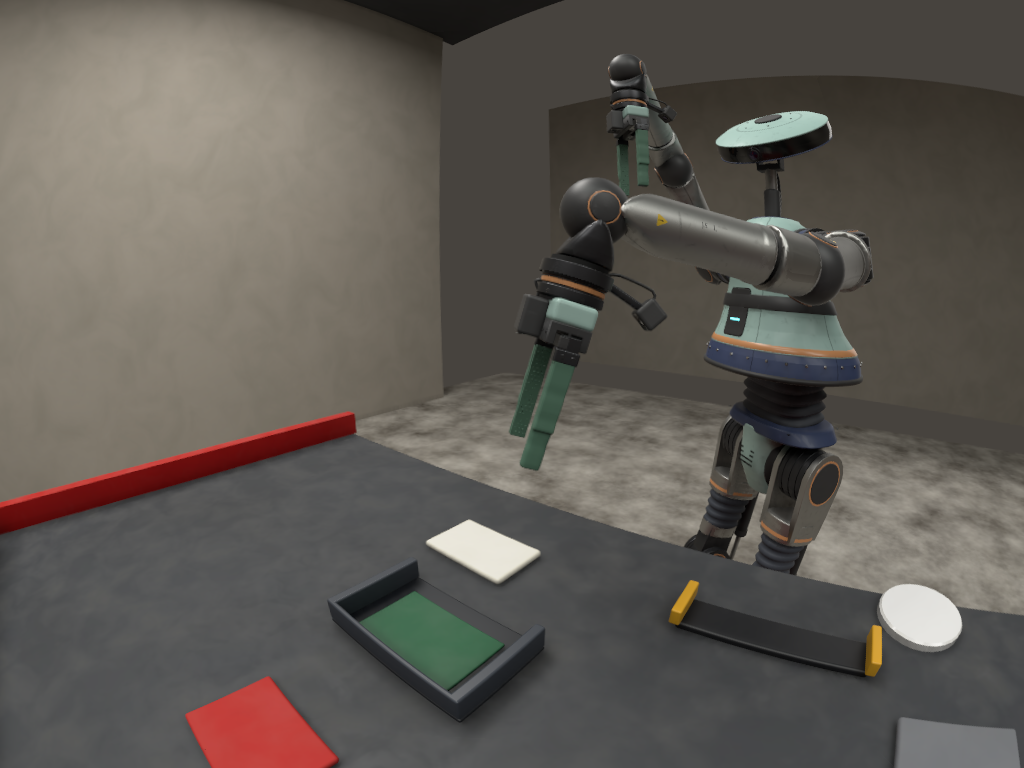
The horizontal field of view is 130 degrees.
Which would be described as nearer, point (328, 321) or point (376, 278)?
point (328, 321)

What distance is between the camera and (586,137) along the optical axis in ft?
20.39

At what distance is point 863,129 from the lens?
375.7 centimetres

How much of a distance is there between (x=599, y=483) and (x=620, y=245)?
454.7cm

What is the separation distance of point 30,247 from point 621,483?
13.839 ft

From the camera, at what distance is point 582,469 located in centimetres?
294.3

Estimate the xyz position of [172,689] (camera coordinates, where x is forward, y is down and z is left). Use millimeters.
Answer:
(223, 238, 265)

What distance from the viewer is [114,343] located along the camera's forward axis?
223.9 cm

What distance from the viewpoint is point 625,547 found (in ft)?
1.53

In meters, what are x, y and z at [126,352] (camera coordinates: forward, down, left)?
(2.321, -0.218, 2.665)

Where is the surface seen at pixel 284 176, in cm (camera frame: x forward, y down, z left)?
(306.9, -167.7, 183.9)

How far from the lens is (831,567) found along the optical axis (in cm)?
162.0

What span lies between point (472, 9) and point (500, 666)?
5040 millimetres

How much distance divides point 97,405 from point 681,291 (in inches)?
255.74

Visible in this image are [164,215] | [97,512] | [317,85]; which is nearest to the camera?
[97,512]

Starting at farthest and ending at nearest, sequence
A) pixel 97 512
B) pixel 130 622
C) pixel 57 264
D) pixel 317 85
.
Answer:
pixel 317 85 > pixel 57 264 > pixel 97 512 > pixel 130 622

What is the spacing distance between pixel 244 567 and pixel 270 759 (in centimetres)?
25.7

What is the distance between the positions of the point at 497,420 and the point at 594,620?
369.3 cm

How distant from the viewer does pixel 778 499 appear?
87.8cm

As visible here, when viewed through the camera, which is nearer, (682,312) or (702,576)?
(702,576)

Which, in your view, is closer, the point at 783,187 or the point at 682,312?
the point at 783,187

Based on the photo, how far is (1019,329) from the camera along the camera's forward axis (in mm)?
2898

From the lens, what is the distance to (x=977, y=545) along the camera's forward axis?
1421 millimetres
